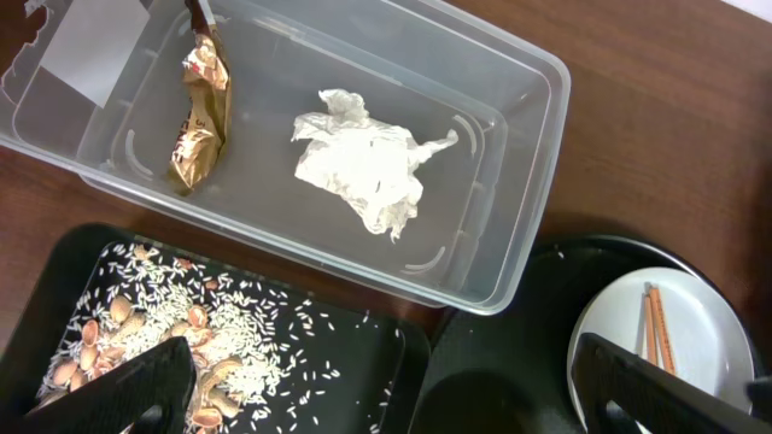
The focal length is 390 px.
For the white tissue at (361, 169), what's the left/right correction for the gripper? 0.8 in to the left, more or less.
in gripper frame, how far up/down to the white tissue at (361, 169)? You'd move 1.0 in down.
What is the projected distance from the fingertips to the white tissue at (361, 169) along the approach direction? 8.4 in forward.
